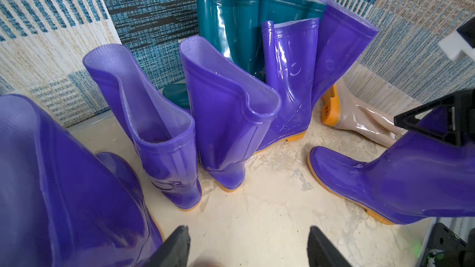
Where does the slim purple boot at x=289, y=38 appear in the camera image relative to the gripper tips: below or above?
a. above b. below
a
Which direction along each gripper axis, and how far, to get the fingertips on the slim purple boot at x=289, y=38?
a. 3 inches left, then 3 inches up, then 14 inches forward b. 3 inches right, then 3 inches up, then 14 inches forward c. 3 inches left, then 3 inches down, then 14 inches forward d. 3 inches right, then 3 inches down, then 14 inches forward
b
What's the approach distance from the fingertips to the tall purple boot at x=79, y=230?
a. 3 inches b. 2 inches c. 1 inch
c
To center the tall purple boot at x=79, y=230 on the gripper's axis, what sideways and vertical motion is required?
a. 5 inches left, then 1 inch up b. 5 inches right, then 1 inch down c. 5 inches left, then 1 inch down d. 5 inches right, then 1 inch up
c
